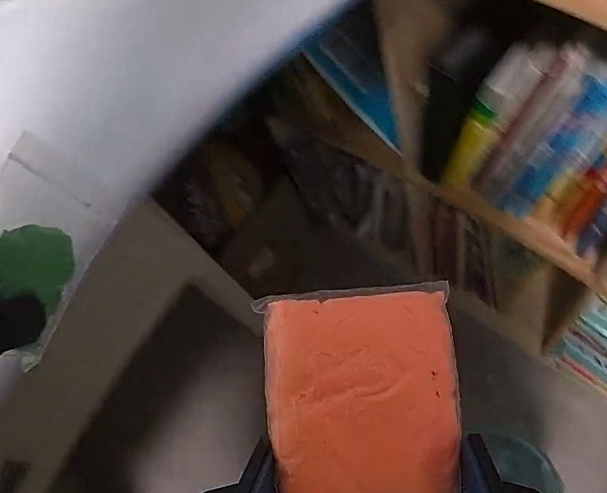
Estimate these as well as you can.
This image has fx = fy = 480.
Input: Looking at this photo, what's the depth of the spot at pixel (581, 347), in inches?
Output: Around 26.4 in
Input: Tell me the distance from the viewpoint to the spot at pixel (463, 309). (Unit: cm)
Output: Around 88.4 cm
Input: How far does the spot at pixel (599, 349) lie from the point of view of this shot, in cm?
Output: Around 63.3 cm
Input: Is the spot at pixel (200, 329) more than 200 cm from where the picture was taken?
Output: No
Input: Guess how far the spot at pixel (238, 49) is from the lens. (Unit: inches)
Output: Around 10.4 in
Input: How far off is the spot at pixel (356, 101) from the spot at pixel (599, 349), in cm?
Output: Around 52.8 cm
